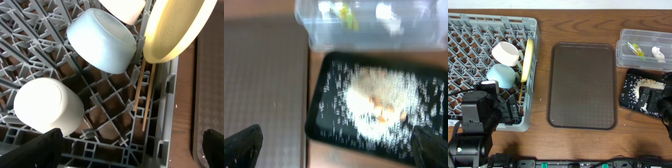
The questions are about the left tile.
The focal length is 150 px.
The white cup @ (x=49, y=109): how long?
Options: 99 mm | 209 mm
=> 99 mm
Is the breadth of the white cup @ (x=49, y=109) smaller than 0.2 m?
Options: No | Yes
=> Yes
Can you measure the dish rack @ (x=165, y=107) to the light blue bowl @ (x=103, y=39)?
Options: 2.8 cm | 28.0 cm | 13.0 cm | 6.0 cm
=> 13.0 cm
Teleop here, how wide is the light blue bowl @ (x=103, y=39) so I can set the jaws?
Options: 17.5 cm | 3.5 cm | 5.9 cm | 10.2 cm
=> 10.2 cm
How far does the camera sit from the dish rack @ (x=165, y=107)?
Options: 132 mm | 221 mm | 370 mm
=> 221 mm
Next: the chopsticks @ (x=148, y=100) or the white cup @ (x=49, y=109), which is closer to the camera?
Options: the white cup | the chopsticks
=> the white cup
